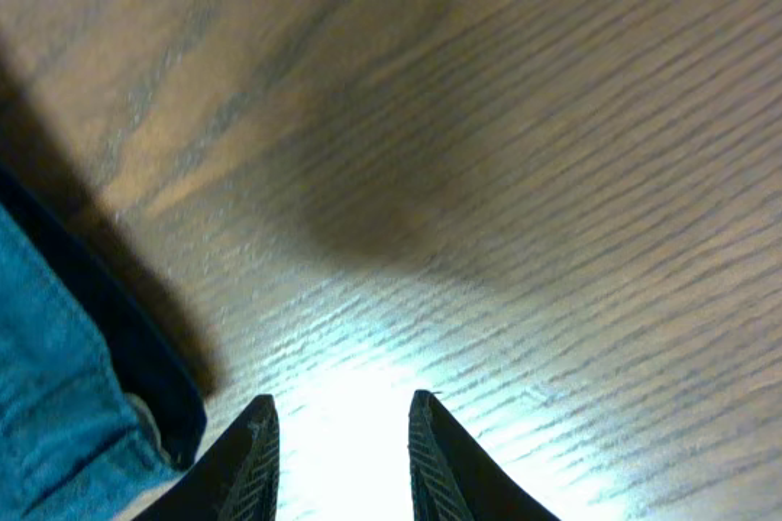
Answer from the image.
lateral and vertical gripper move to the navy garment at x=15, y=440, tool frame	Left: 9.6 cm; down: 3.5 cm.
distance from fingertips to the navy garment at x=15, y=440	10.7 cm.
